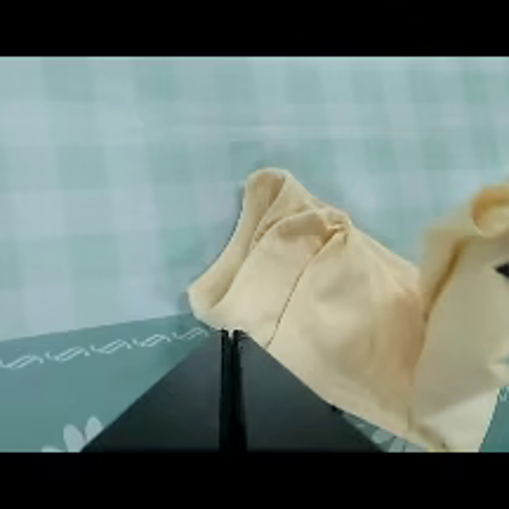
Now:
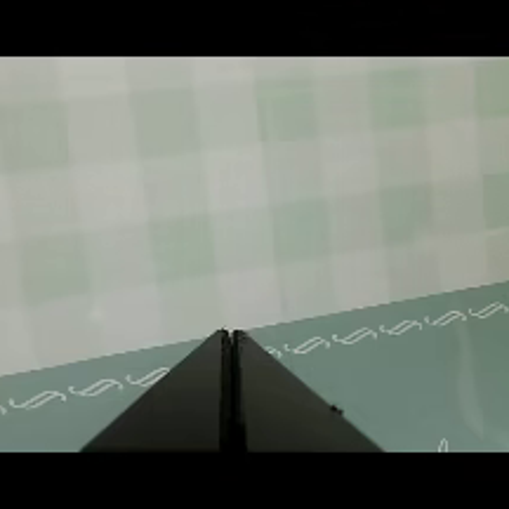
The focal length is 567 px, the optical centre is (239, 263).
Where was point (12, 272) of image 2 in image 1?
out of view
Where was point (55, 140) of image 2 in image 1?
out of view
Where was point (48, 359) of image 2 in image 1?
out of view
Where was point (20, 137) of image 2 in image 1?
out of view
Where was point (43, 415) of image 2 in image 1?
out of view
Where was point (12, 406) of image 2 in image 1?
out of view
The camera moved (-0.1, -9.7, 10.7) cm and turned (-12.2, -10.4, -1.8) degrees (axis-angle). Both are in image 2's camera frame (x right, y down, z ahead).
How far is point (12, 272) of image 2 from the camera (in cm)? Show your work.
Same point in image 1: out of view, so can't triangulate
Depth ≈ 33.2 cm
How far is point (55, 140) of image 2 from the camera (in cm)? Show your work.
Same point in image 1: out of view, so can't triangulate
Depth ≈ 33.1 cm
